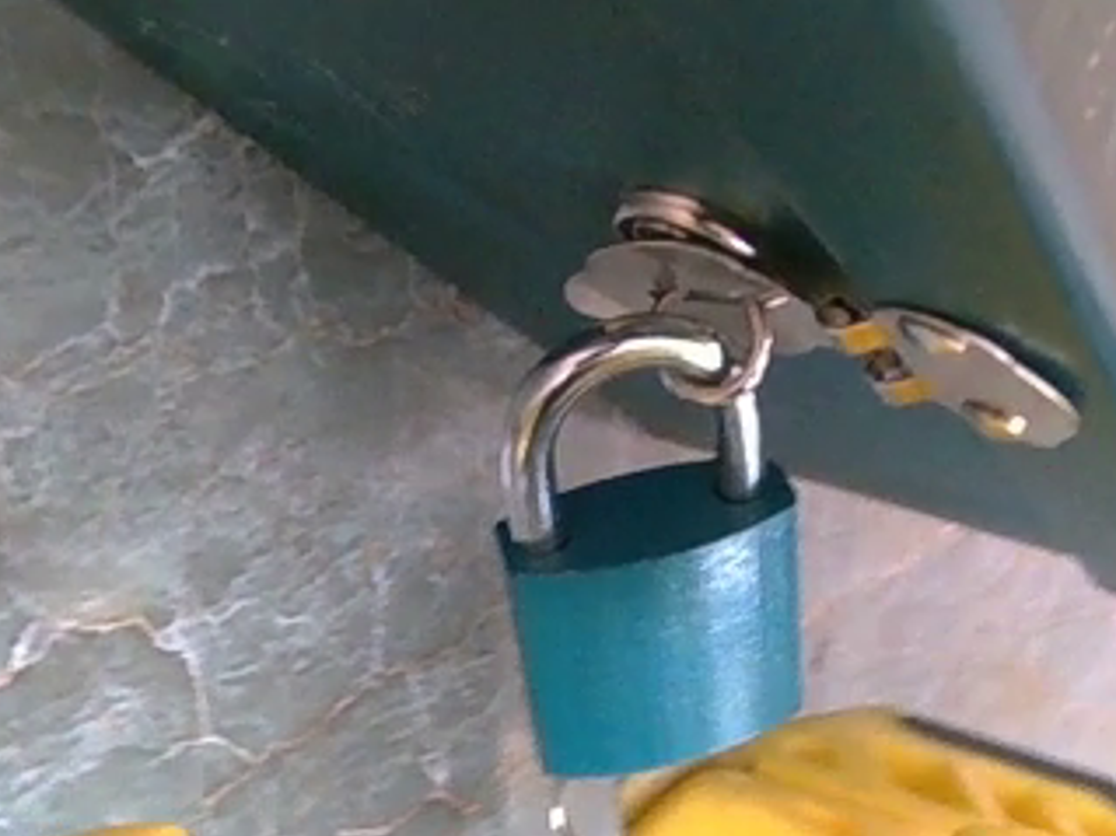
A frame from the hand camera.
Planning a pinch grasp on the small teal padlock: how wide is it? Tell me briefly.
Roughly 2.5 cm.
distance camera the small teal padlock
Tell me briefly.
That's 11.0 cm.
